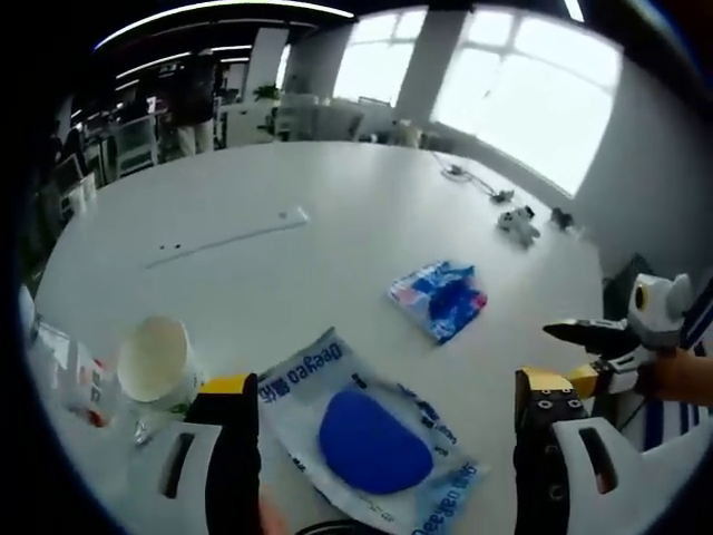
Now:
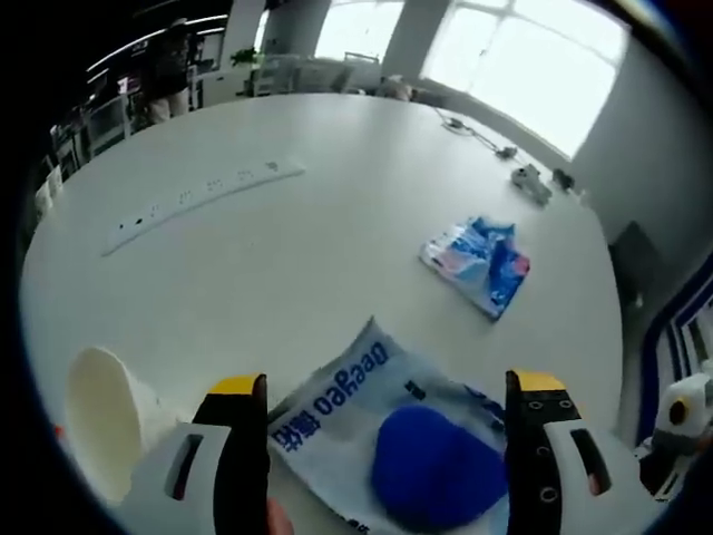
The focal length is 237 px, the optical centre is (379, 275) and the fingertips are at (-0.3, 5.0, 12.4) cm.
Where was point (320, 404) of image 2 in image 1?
[291, 375]
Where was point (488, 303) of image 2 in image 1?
[436, 330]
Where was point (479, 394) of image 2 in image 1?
[410, 392]
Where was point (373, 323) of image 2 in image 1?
[333, 331]
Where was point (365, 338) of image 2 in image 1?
[326, 339]
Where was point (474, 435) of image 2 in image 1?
[403, 423]
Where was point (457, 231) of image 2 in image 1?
[422, 272]
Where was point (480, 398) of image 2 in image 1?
[412, 396]
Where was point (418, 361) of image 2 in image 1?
[363, 361]
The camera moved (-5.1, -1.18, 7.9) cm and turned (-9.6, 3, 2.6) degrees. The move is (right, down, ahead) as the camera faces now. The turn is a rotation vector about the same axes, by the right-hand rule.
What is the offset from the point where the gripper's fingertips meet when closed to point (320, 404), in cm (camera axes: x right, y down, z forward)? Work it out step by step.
In image 1: (291, 375)
Lens distortion: large, but it mostly cancels out here
With the camera's turn undone = (291, 375) rotated by (9.6, -3, -2.6) degrees = (286, 336)
Shift in y = 336 - 404 = -68 px
Pixels from centre = 336 - 275 = 61 px
Depth = (focal length * move down - pixels from centre * move ahead) / shift = (237 * (-1.18) - 61 * 7.9) / (-68) = (-279.66 - 481.9) / (-68) = -761.56 / (-68) = 11.2 cm
Right of the camera ~ -3.2 cm
Down from the camera ~ 7.0 cm
Offset = (right, down, depth) - fingertips = (-3.2, 7.0, 11.2) - (-0.3, 5.0, 12.4) = (-2.9, 2.0, -1.2) cm
Would the fingertips close on that exact spot? no
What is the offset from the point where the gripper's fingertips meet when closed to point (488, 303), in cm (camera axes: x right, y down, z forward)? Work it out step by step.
In image 1: (436, 330)
Lens distortion: too large to triangulate
Depth ~ 20.7 cm
Right of the camera ~ 10.4 cm
Down from the camera ~ 2.7 cm
Offset = (right, down, depth) - fingertips = (10.4, 2.7, 20.7) - (-0.3, 5.0, 12.4) = (10.7, -2.3, 8.3) cm
Would the fingertips close on that exact spot? no
